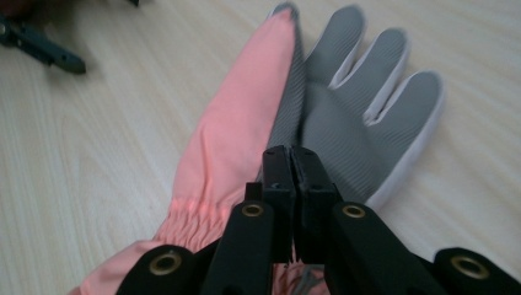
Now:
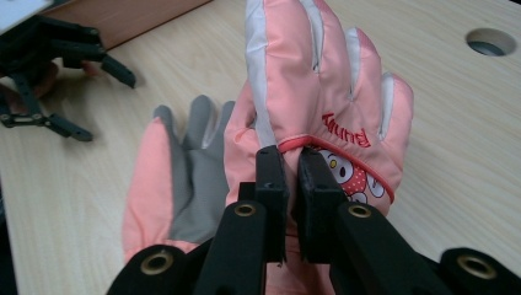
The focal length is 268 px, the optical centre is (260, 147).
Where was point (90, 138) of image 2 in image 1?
[82, 67]
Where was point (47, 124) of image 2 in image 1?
[19, 44]
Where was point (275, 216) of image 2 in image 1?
on the gripper
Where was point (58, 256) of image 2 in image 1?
[45, 223]
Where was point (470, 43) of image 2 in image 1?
out of view
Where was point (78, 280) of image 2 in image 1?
[72, 257]
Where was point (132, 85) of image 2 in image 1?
[136, 2]
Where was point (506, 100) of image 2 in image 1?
out of view
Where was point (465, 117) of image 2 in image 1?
out of view
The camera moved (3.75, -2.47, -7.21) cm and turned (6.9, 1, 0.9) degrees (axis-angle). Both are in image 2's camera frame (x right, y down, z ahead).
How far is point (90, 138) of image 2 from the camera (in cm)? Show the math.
Match in image 1: (82, 67)
Lens distortion: small
Corrected for the turn = (82, 67) rotated by (-6.9, -1, -0.9) degrees = (79, 103)
Parallax in y = 103 − 138 = -35 px
Pixels from centre = 103 − 147 = -44 px
Depth = (focal length × move down − pixels from centre × move ahead) ÷ parallax = (268 × (-2.47) − (-44) × (-7.21)) ÷ (-35) = (-661.96 − 317.24) ÷ (-35) = -979.2 ÷ (-35) = 28.0 cm
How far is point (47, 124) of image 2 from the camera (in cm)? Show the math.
Match in image 1: (19, 44)
Lens distortion: small
Corrected for the turn = (19, 44) rotated by (-6.9, -1, -0.9) degrees = (18, 82)
Parallax in y = 82 − 124 = -42 px
Pixels from centre = 82 − 147 = -65 px
Depth = (focal length × move down − pixels from centre × move ahead) ÷ parallax = (268 × (-2.47) − (-65) × (-7.21)) ÷ (-42) = (-661.96 − 468.65) ÷ (-42) = -1130.61 ÷ (-42) = 26.9 cm
